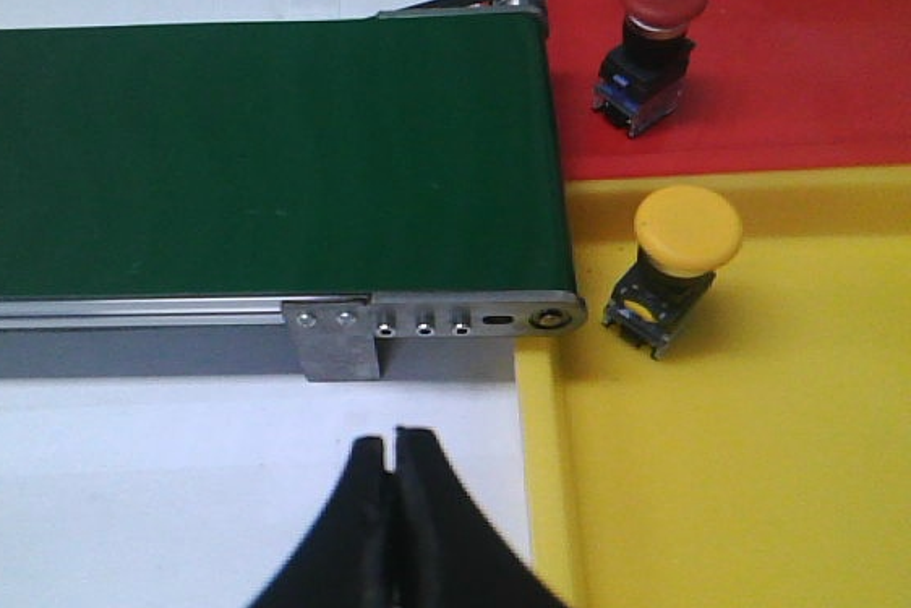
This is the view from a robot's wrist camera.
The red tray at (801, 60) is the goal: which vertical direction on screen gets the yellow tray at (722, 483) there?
up
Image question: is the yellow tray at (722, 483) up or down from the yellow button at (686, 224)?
down
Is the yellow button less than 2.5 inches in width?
Yes.
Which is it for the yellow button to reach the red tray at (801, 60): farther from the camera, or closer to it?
farther
